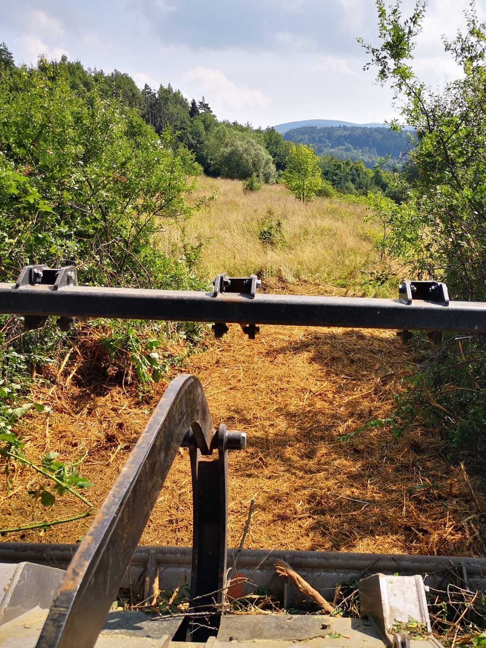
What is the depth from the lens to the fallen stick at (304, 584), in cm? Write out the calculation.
Edges: (275, 562), (333, 614)
True size across the view ≈ 31.5 cm
Size in the image = √((333 − 275)² + (614 − 562)²) = 78 px
Focal length ≈ 520 px
Depth = focal length × true size / size in the image = 520 × 31.5 / 78 = 210.0 cm
